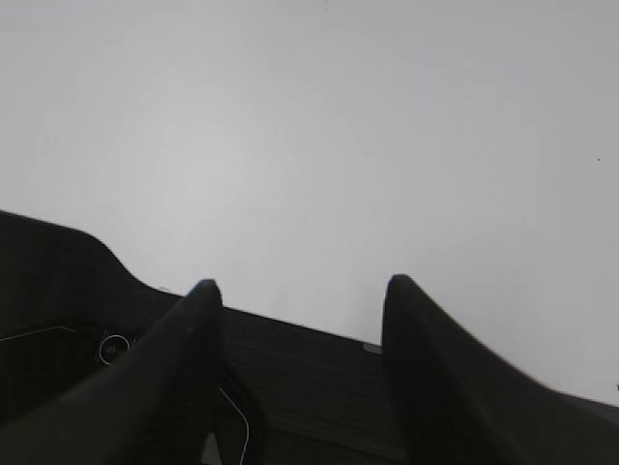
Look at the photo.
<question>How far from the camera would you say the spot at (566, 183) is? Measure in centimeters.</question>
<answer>32.4</answer>
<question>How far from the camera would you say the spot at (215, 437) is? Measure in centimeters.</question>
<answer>77.4</answer>
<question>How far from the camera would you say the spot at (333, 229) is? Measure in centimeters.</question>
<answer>31.0</answer>
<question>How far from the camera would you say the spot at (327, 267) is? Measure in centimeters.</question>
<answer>30.3</answer>
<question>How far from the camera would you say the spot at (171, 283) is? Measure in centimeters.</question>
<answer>29.7</answer>
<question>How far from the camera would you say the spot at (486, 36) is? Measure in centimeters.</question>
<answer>35.2</answer>
